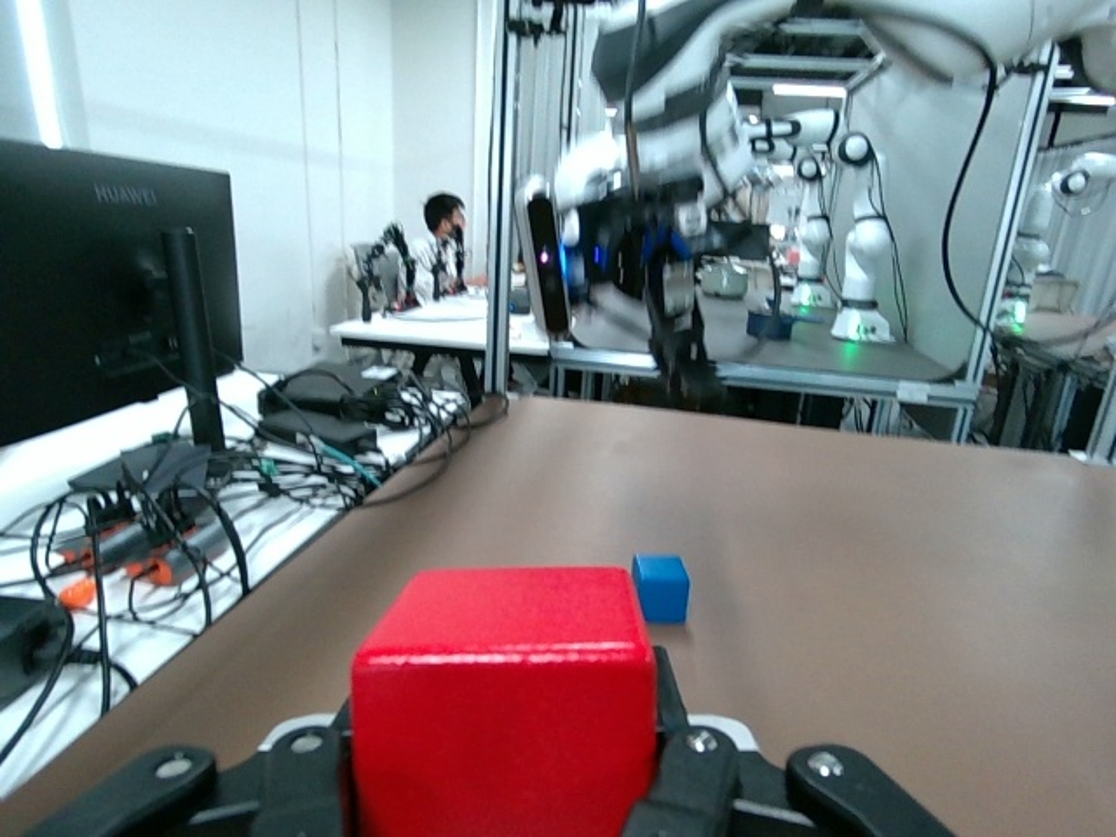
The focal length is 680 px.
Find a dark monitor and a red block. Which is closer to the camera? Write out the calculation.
Dark monitor: at (88, 300), depth: about 82.1 cm
Red block: at (506, 680), depth: about 10.4 cm
Depths: 10.4 < 82.1
Answer: red block
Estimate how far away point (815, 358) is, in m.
2.08
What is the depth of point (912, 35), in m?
0.47
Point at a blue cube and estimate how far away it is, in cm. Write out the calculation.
Pixel: (660, 576)
Edges: (658, 620), (661, 554)
Span in pixels = sqrt((661 - 658)^2 + (620 - 554)^2) = 66 px
Physical span: about 6.5 cm
Distance from the camera = focal length * physical span / span in pixels = 680 * 6.5 / 66 = 67.0 cm
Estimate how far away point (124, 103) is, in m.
2.59
